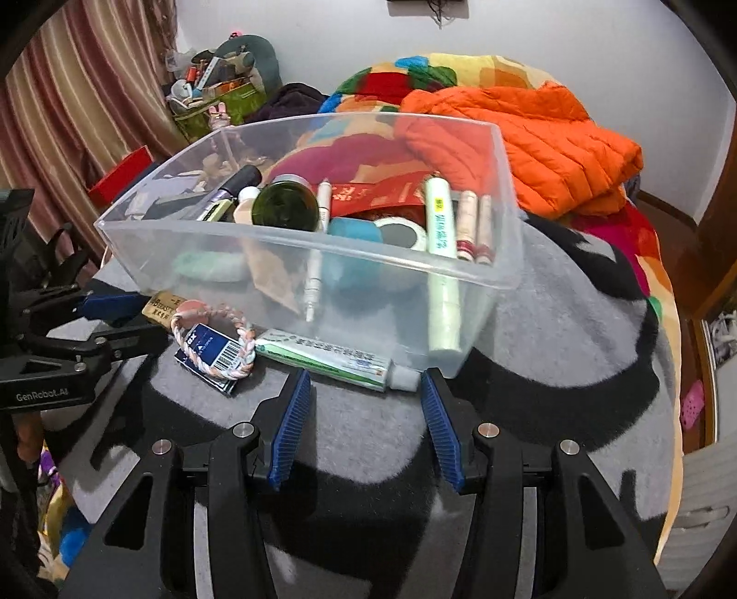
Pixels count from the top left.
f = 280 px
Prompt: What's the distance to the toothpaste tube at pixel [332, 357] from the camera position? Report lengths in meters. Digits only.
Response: 0.122

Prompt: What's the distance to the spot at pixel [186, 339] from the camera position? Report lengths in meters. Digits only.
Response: 0.144

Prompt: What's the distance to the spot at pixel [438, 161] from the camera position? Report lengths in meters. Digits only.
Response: 0.191

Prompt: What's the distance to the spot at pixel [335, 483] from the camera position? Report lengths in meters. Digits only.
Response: 0.100

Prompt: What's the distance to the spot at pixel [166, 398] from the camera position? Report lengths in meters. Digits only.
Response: 0.128

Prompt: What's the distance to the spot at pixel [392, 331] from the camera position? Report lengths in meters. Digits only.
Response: 0.109

